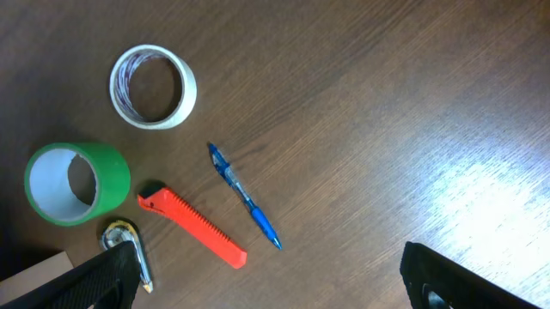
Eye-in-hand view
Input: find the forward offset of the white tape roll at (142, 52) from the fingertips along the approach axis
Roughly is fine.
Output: 25 centimetres
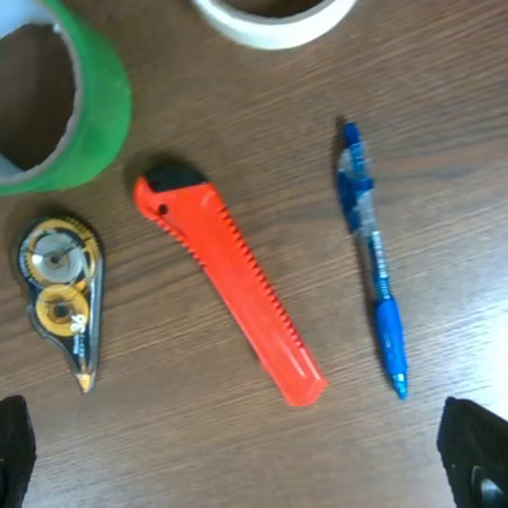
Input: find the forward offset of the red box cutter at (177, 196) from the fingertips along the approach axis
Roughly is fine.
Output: 14 centimetres
